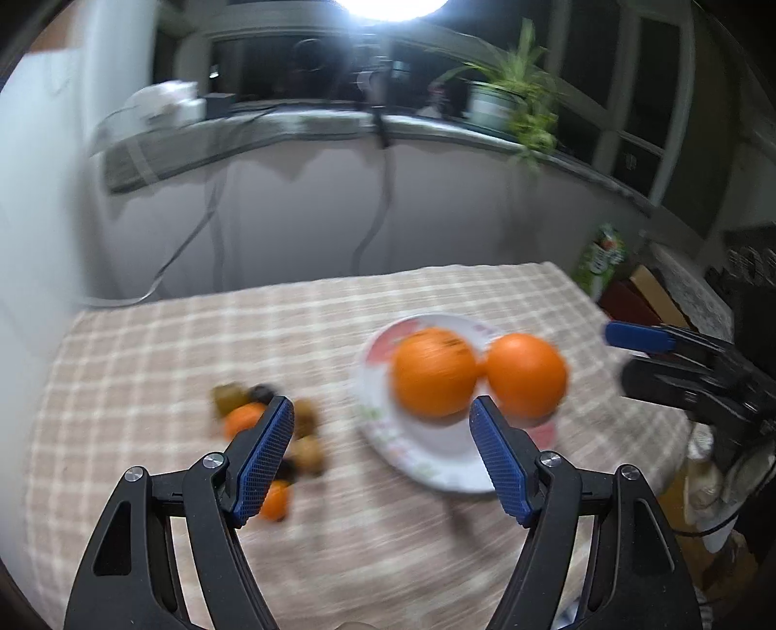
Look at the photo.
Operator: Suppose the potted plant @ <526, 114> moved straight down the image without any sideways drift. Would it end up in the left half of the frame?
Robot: no
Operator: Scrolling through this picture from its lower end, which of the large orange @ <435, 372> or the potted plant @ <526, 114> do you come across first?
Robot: the large orange
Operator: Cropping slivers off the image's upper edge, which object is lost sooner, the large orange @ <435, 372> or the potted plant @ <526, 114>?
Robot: the potted plant
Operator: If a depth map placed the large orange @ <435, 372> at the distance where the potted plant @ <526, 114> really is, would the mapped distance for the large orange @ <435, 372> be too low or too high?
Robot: too high
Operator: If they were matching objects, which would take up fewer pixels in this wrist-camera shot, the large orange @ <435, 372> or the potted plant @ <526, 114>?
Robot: the potted plant
